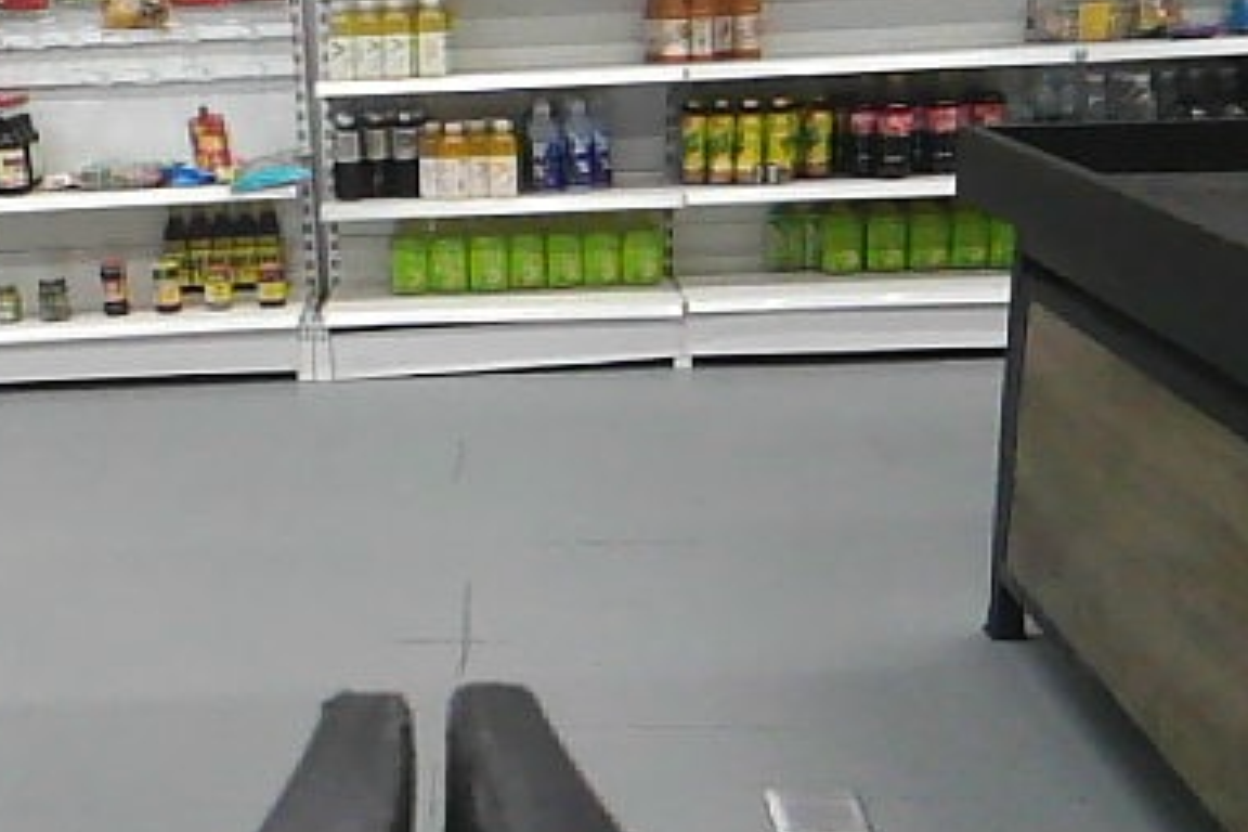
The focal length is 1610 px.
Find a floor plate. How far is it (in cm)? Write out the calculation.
Location: (817, 817)
Edges: (768, 815), (866, 815)
Apparent size = 866 - 768 = 98 px
Actual size ≈ 11.5 cm
Distance from the camera = focal length × actual size / apparent size = 1610 × 11.5 / 98 = 188.9 cm
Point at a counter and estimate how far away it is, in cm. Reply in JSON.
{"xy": [1200, 524], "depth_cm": 166.9}
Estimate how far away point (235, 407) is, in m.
3.73
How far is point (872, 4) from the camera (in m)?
3.97
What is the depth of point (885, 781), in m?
2.00
